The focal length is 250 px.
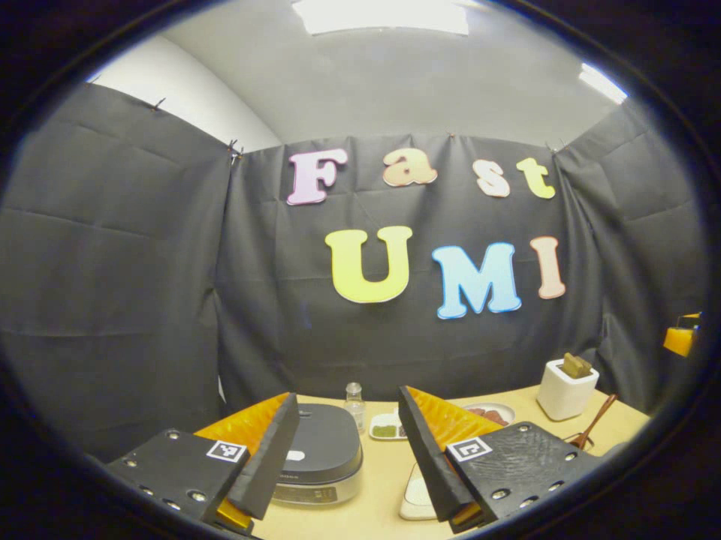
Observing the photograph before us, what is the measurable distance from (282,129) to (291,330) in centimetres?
326.2

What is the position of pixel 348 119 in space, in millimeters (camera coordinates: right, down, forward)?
(-128, -2232, 2554)

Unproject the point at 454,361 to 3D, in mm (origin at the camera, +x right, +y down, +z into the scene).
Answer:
(393, 424, 870)

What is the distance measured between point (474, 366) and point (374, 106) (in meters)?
3.06

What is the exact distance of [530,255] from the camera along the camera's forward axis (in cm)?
91.9

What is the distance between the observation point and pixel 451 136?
3.769 ft

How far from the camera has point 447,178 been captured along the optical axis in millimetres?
1068

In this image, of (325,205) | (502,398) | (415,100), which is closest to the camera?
(502,398)

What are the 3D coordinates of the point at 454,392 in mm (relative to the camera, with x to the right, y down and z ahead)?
(403, 585, 835)

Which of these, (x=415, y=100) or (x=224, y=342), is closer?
(x=224, y=342)

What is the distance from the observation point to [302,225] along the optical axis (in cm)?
107.9

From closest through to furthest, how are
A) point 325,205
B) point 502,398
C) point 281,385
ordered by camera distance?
1. point 502,398
2. point 281,385
3. point 325,205

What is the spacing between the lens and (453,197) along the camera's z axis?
3.410ft

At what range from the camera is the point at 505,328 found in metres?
0.86

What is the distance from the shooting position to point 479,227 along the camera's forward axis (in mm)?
989

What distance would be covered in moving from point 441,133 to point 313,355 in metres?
1.53

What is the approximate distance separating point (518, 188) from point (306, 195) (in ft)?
3.69

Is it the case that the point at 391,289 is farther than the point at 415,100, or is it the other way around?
the point at 415,100

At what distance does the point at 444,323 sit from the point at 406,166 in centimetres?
87.6

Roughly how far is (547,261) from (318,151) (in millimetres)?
1369

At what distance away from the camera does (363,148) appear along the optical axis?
1.17m

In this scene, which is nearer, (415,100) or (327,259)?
(327,259)

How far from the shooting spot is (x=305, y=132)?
9.381 ft
